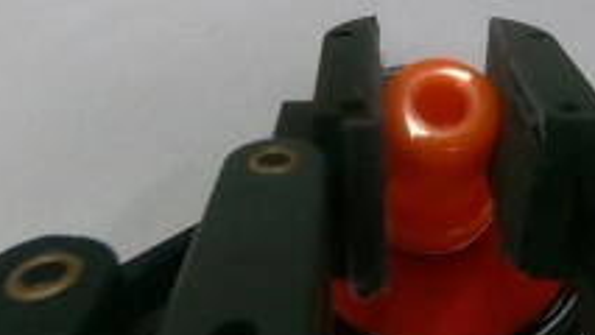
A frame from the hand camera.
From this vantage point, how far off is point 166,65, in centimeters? It's 15.0 cm away.
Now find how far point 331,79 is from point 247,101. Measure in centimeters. approx 6.2 cm
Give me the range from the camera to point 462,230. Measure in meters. About 0.098 m.
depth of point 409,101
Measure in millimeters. Depth: 91 mm.
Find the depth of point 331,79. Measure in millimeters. That's 84 mm.
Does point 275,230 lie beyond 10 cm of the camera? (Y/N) N
